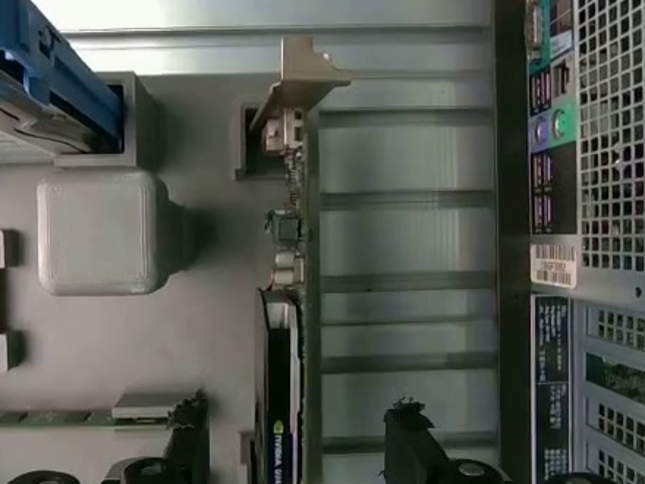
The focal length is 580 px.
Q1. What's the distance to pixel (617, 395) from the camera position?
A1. 24.7 cm from the camera.

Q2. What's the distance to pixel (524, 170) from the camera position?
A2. 27.5 cm from the camera.

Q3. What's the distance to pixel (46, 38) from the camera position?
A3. 14.3 cm from the camera.

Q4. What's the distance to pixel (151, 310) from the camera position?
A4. 26.7 cm from the camera.

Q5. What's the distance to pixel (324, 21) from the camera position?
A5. 28.0 cm from the camera.

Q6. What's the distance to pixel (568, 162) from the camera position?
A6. 24.4 cm from the camera.

